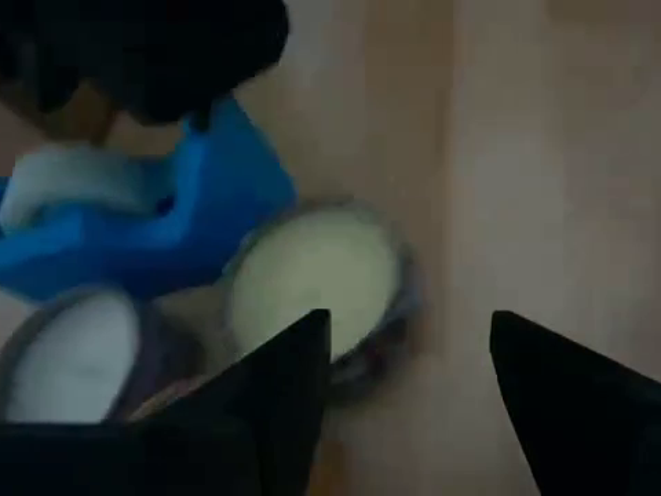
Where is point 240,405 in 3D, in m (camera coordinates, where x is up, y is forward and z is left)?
(-0.022, 0.062, 0.012)

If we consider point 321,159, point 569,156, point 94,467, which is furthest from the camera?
point 321,159

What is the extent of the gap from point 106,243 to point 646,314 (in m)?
0.180

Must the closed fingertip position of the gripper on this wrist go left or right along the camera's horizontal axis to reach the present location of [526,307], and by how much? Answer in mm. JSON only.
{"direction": "right", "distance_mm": 46}

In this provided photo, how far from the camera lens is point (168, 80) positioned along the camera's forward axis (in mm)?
116

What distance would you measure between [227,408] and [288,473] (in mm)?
19

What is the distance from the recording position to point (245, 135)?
0.174 meters

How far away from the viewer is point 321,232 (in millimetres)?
149

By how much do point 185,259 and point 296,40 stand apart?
0.518 feet

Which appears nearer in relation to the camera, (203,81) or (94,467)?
(94,467)

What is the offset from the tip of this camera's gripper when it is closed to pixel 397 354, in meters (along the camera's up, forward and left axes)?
(-0.016, 0.042, -0.003)

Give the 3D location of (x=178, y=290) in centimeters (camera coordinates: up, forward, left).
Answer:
(-1.7, 18.9, 6.2)

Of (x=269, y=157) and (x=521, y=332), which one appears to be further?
(x=269, y=157)

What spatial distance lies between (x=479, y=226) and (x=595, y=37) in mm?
109

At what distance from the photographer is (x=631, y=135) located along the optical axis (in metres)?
0.161

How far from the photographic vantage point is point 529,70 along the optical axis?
7.59 inches

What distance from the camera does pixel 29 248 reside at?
0.165 meters

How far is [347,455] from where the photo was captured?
139 mm

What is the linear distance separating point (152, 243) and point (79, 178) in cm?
3.4

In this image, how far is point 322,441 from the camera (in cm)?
14.4

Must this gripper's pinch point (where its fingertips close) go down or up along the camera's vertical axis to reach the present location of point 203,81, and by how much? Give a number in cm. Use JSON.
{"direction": "up", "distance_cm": 6.5}

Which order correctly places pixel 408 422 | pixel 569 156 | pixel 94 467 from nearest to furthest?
pixel 94 467, pixel 408 422, pixel 569 156

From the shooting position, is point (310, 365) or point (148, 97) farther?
point (148, 97)

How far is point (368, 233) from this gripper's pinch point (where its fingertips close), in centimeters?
4.1

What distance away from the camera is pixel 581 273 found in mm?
142

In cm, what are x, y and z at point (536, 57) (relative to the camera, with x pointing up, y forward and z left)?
(8.7, 19.5, -9.4)

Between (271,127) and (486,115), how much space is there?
0.107 m
